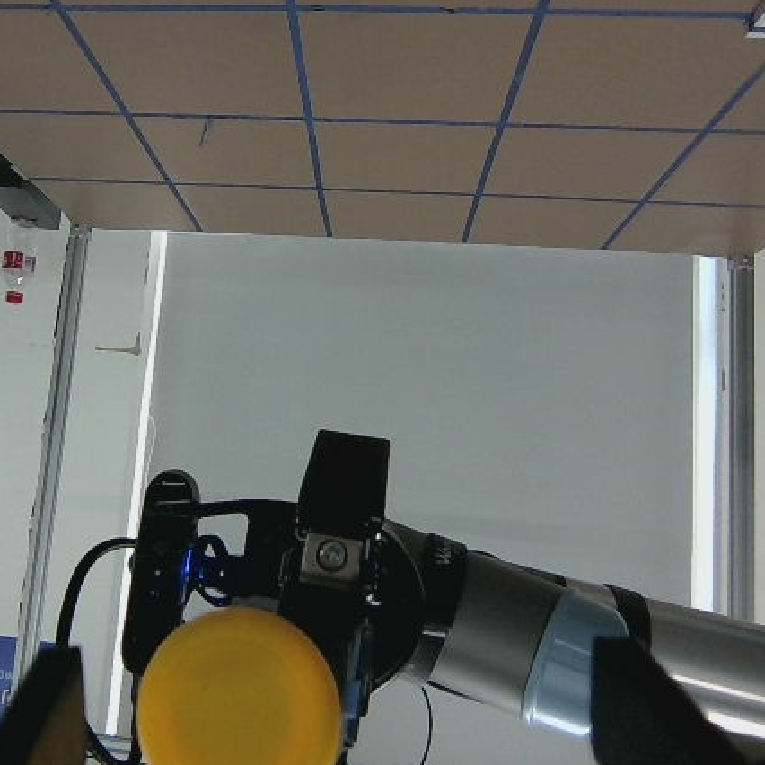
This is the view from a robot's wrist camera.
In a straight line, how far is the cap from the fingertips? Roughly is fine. 0.02 meters
